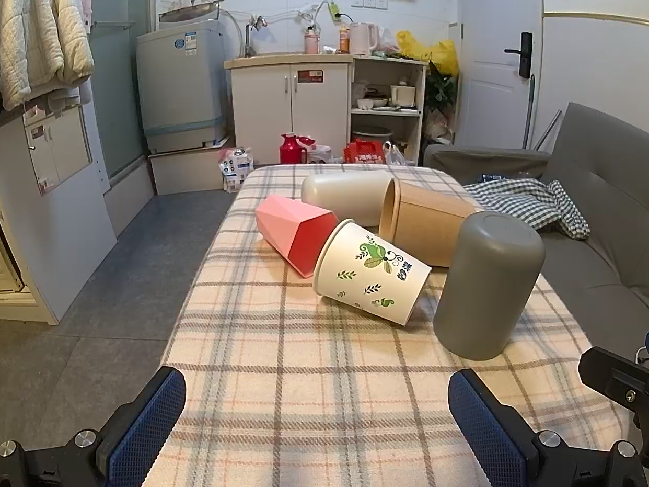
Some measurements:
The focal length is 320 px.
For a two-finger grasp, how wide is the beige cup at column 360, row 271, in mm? ~56 mm
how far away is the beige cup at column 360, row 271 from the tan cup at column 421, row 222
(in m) ~0.090 m
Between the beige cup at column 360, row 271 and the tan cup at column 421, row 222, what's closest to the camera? the beige cup
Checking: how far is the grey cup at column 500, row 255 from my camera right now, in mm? ~183 mm
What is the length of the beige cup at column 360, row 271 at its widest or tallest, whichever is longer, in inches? ~3.2 in
